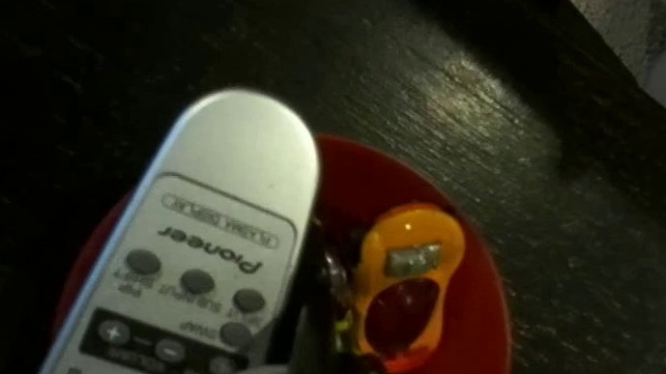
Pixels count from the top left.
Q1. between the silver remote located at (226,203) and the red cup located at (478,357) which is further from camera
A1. the red cup

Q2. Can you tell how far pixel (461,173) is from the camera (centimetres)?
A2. 24.8 cm

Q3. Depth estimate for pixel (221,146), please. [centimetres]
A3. 15.7 cm

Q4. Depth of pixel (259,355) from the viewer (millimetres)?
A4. 156 mm

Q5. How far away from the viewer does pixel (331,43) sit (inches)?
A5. 9.5 in

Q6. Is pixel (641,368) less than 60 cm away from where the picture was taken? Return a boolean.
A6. true

